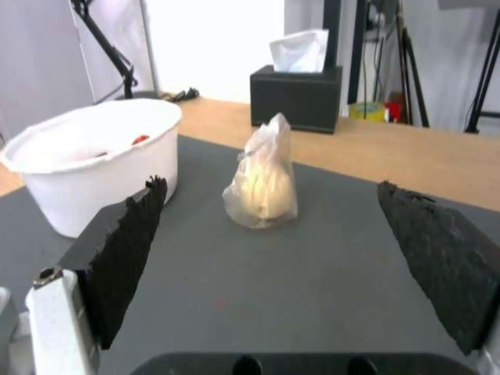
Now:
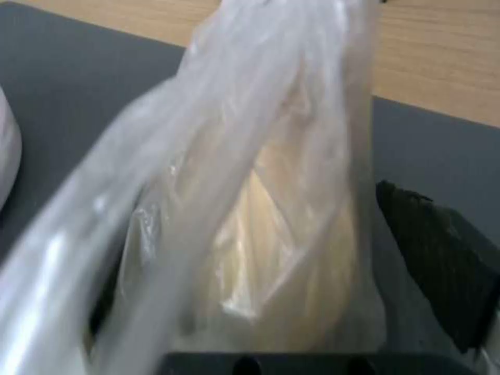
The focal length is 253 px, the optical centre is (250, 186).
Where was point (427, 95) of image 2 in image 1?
[339, 169]
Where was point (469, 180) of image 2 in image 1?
[341, 191]
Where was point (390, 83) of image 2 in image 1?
[325, 165]
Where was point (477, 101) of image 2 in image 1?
[358, 171]
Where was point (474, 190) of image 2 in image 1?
[342, 193]
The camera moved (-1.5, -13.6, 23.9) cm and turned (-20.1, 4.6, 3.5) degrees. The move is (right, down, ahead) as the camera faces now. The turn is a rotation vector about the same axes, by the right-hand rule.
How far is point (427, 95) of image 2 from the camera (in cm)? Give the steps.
Same point in image 1: (339, 169)
Lens distortion: small, but non-square pixels can throw off triangulation
Depth by eye: about 18.7 cm
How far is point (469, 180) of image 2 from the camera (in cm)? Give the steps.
Same point in image 1: (341, 191)
Lens distortion: small
Corrected for the turn = (341, 191) rotated by (20.1, -4.6, -3.5) degrees = (321, 95)
Parallax in x = 321 - 469 = -148 px
Pixels from centre = 321 - 250 = 71 px
Depth = (focal length * move right - pixels from centre * move ahead) / parallax = (253 * (-1.5) - 71 * 23.9) / (-148) = (-379.5 - 1696.9) / (-148) = -2076.4 / (-148) = 14.0 cm
